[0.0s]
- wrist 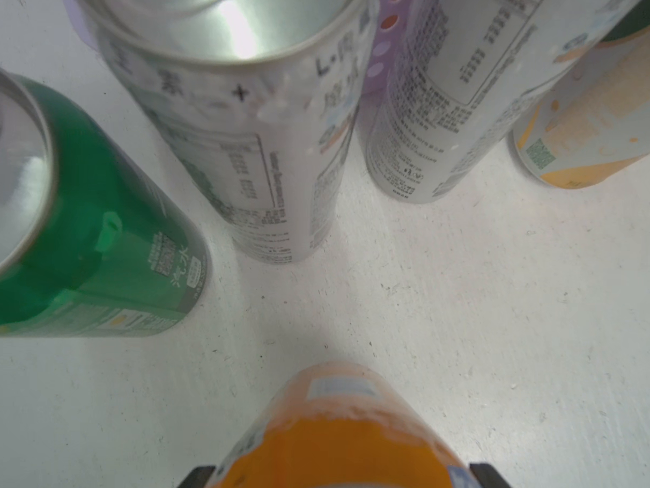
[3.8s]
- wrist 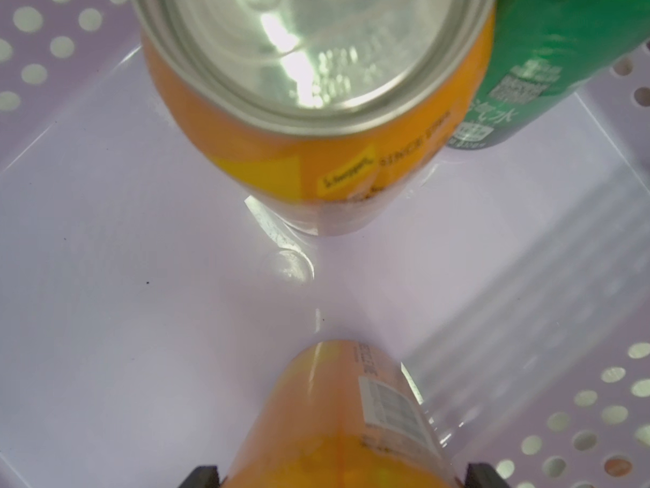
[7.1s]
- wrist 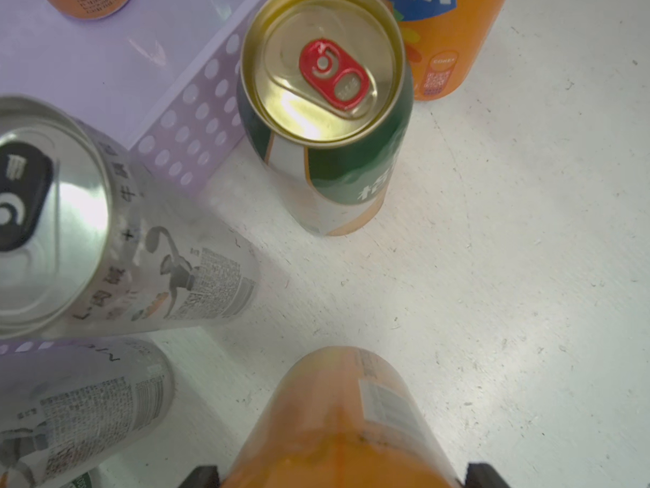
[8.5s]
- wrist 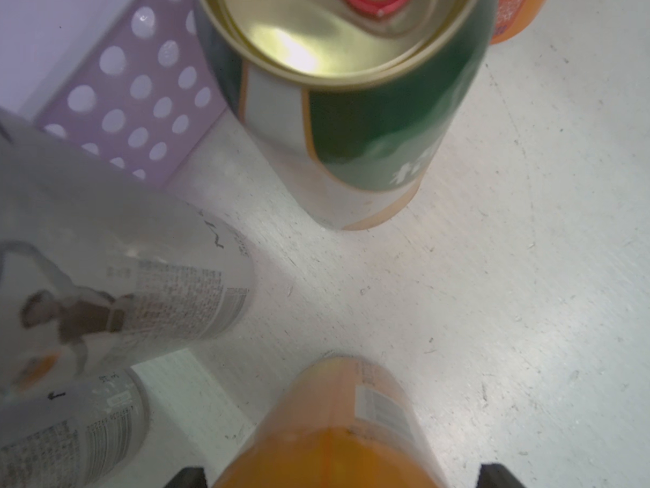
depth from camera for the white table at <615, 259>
16.9 cm, roughly.

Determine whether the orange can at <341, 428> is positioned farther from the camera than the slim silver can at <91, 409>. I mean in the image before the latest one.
nope

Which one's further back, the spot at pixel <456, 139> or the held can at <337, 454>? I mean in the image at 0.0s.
Looks like the spot at pixel <456, 139>.

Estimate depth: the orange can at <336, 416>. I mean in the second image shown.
The depth is 7.6 cm.

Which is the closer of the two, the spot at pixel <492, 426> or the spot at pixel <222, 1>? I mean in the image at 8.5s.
That would be the spot at pixel <222, 1>.

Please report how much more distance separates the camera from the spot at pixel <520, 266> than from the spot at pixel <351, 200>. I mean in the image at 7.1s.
Just about 6.9 cm.

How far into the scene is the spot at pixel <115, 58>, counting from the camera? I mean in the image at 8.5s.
I'd say 11.5 cm.

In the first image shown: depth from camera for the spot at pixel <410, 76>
Estimated at 13.8 cm.

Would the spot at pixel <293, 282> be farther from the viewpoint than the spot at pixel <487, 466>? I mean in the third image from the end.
yep

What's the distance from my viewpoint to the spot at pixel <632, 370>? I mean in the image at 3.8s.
I'd estimate 14.4 cm.

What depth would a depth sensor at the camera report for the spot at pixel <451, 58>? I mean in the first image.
The spot at pixel <451, 58> sits about 11.7 cm away.

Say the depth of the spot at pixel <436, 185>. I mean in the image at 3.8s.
Around 17.3 cm.

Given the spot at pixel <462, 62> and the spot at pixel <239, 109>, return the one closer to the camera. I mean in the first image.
That's the spot at pixel <239, 109>.

